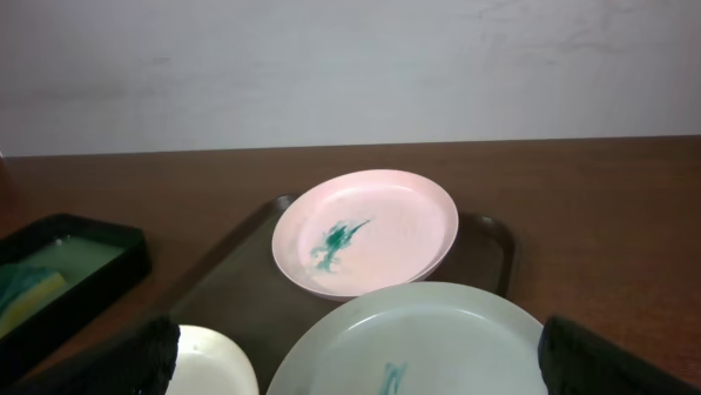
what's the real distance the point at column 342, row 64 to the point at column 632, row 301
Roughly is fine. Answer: distance from the point at column 342, row 64 to the point at column 632, row 301 is roughly 0.47 meters
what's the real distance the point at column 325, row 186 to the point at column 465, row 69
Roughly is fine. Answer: distance from the point at column 325, row 186 to the point at column 465, row 69 is roughly 0.27 meters
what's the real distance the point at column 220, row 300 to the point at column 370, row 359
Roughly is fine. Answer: distance from the point at column 220, row 300 to the point at column 370, row 359 is roughly 0.16 meters
